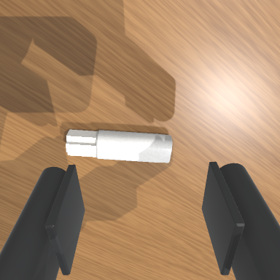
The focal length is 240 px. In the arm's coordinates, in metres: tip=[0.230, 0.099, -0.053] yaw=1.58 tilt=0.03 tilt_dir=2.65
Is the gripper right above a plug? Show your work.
Plug: pixel (119, 145)
Going straight down, the gripper lands at: (140, 141)
Offset right in the image ≈ -0.010 m
Offset up in the image ≈ -0.001 m
Image right, in the arm's axes = (cos(yaw), sin(yaw)) = (cos(1.58), sin(1.58)) = (-0.009, 1.000)
Image up, in the arm's axes = (-sin(yaw), cos(yaw)) = (-1.000, -0.009)
Move = offset right × image right + offset up × image up = -0.010 × (-0.009, 1.000) + (-0.001) × (-1.000, -0.009) = (0.001, -0.010) m
Target = tip + move = (0.230, 0.099) + (0.001, -0.010) = (0.231, 0.089) m
Length of the move = √(0.001² + (-0.010)²) = 0.010 m
Lined up (within 0.02 m)? 0.010 < 0.02, so yes
